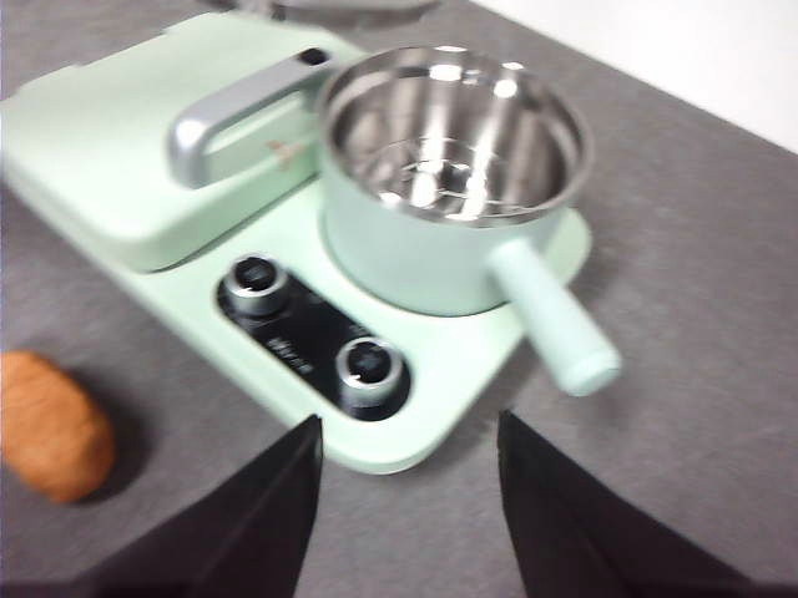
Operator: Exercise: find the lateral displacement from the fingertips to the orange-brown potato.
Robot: Left by 0.179 metres.
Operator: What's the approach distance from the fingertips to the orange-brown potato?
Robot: 0.138 metres.
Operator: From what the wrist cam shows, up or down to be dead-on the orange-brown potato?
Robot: Down.
